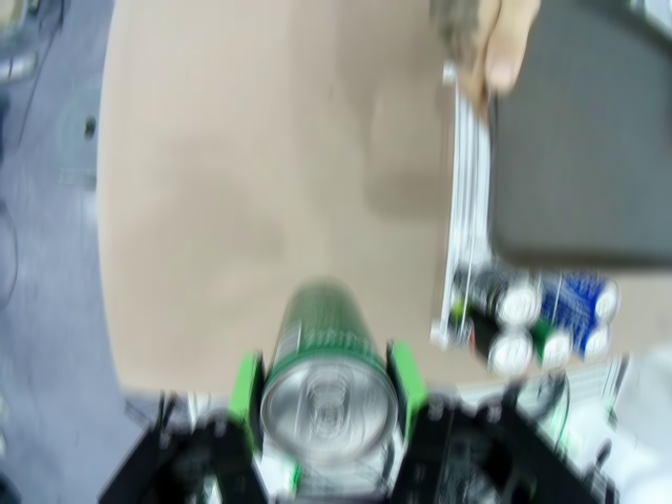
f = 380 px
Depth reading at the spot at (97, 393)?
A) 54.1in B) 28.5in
A
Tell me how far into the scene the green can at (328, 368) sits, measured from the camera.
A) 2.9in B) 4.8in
B
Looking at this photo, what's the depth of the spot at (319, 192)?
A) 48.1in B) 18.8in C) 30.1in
B
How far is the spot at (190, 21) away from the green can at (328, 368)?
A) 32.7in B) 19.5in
B
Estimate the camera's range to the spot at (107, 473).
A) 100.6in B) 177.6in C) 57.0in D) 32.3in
C
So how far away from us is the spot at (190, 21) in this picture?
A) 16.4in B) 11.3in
A
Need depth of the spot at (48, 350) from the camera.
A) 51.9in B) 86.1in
A
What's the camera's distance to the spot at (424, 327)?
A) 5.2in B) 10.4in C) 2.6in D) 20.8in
D
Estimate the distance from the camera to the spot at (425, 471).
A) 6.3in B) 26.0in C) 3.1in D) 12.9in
C
